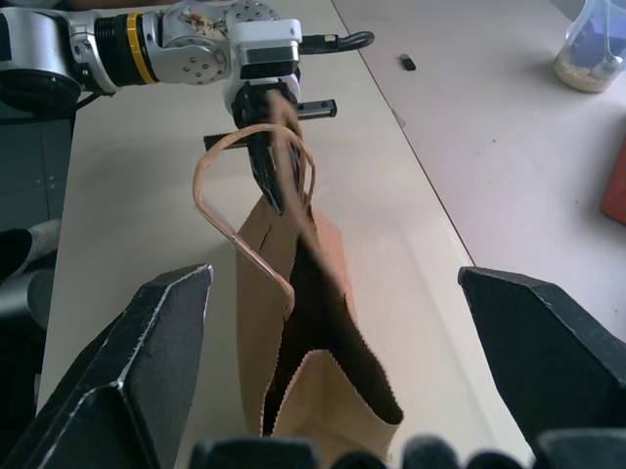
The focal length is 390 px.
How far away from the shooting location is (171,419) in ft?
0.23

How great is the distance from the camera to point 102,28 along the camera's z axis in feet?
0.98

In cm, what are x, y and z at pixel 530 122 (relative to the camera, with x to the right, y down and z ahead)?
(28.0, -14.1, 48.2)

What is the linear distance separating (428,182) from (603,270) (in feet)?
0.61

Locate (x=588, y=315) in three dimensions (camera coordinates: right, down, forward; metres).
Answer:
(0.051, 0.015, 0.070)

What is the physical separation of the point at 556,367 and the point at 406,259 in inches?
12.17

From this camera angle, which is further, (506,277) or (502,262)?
(502,262)

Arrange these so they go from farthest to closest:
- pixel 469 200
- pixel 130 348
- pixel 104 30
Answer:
pixel 469 200 → pixel 104 30 → pixel 130 348

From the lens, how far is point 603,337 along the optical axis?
6.5 cm

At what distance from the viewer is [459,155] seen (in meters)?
0.45

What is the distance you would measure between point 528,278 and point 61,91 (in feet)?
1.14

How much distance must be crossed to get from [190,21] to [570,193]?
41.8 cm

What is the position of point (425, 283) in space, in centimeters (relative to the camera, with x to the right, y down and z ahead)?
(10.9, 4.6, 35.8)

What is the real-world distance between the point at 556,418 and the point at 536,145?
1.564 ft

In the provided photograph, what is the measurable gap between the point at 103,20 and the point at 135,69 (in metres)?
0.04

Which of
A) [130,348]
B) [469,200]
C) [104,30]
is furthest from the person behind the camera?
[469,200]

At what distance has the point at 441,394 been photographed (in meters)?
0.30

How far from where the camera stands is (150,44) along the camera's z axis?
0.994 feet

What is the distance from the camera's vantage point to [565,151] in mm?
456

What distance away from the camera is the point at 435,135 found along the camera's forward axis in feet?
1.52

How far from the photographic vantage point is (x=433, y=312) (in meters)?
0.34

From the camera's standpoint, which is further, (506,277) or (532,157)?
(532,157)

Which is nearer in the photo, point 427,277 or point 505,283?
point 505,283
